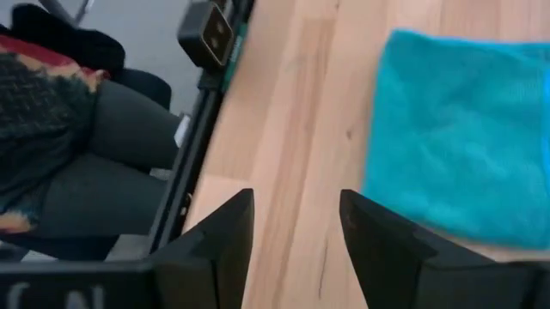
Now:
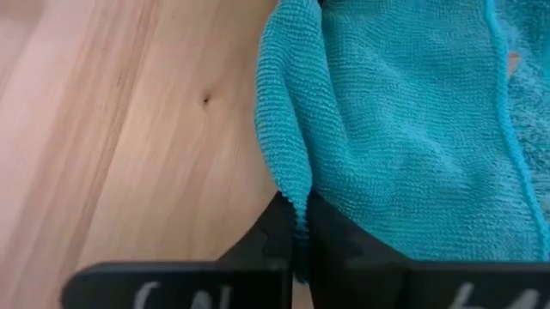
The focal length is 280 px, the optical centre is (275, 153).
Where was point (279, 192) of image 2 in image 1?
on the gripper
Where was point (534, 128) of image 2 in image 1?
out of view
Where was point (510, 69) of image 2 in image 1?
out of view
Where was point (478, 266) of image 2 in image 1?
on the gripper
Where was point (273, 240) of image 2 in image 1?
on the gripper
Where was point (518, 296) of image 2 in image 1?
on the gripper
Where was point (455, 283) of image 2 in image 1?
on the gripper
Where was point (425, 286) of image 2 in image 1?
on the gripper
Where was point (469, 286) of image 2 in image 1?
on the gripper
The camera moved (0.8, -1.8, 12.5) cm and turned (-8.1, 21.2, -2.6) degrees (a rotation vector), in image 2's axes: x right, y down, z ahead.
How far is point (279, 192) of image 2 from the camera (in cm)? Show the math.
In image 1: it moves with the camera, so can't triangulate
Depth by eye ~ 10.0 cm
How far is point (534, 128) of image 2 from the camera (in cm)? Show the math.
In image 1: out of view, so can't triangulate
Depth by eye ~ 13.2 cm
